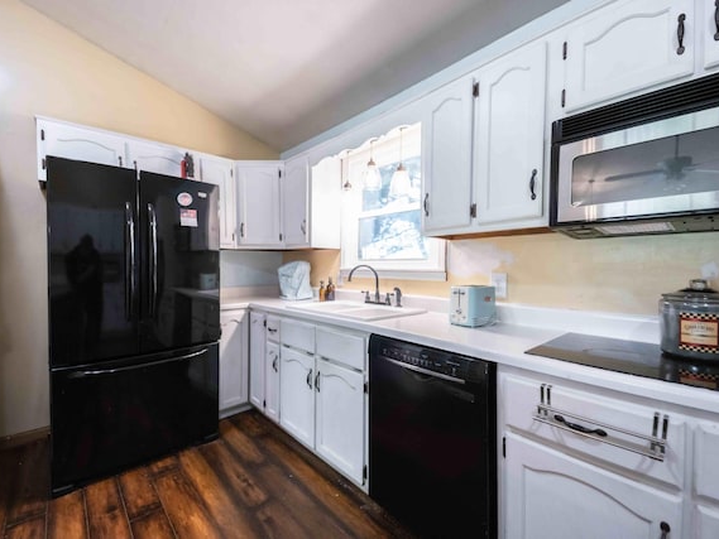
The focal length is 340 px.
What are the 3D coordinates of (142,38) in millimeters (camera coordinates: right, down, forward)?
(-1494, -1588, 2329)

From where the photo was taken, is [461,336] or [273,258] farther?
[273,258]

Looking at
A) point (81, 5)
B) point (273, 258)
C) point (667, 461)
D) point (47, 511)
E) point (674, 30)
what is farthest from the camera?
point (273, 258)

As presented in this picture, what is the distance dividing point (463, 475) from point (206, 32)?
110 inches

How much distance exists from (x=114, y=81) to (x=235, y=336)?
215 centimetres

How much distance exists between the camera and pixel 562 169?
1.29 meters

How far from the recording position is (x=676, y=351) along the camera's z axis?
115 cm

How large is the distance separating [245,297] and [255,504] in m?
1.87

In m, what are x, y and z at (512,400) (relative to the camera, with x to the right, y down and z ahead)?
(0.52, 0.45, 1.15)

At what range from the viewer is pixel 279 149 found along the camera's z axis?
346cm

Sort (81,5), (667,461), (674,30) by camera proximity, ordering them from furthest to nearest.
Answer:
(81,5), (674,30), (667,461)

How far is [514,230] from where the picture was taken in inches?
63.1

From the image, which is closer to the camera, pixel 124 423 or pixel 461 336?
pixel 461 336

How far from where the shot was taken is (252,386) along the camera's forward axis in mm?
2665

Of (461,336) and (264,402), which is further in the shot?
(264,402)

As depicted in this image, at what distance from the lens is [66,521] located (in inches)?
62.4

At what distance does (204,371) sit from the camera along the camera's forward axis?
7.35ft

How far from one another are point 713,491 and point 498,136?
1.36 meters

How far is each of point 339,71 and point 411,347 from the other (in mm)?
1835

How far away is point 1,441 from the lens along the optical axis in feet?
7.22

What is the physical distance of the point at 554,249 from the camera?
1.65 metres

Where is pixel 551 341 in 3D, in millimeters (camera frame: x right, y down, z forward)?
(765, 288, 1347)

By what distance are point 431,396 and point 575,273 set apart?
2.95ft
